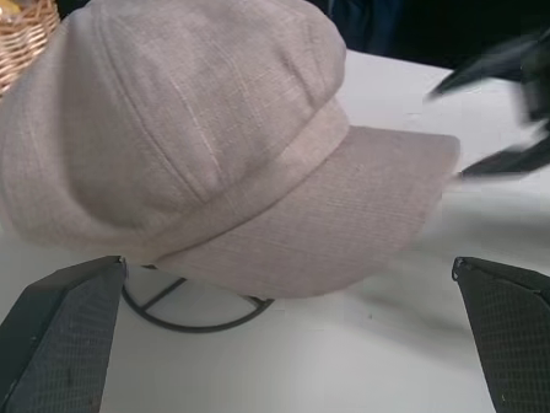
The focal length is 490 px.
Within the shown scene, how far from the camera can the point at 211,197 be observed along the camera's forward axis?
0.184m

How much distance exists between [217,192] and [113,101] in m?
0.050

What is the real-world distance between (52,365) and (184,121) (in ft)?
0.399

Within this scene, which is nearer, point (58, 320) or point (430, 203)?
point (58, 320)

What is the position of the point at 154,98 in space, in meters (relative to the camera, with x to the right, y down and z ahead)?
(-0.043, -0.038, 0.172)

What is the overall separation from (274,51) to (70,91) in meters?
0.081

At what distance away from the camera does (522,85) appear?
29.7 centimetres

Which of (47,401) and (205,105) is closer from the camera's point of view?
(47,401)

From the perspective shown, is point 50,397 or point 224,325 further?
point 224,325

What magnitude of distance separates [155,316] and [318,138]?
15.8cm

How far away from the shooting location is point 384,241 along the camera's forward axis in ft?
0.676

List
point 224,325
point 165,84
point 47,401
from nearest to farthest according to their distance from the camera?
point 47,401, point 165,84, point 224,325

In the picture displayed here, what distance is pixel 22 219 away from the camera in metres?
0.184

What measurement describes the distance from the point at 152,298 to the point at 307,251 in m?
0.147

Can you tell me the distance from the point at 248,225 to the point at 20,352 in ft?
0.472

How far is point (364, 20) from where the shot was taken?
3.025 ft

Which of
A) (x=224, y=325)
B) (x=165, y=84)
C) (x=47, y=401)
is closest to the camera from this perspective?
(x=47, y=401)

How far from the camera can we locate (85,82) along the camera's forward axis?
183mm

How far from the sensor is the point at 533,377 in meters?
0.078

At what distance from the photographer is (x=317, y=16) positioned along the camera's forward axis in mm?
218

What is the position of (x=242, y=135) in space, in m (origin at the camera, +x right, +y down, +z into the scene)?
(-0.012, -0.026, 0.183)

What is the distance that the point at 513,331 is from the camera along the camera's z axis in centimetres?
8.4

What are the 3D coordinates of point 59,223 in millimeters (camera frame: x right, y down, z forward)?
(-84, 6, 184)
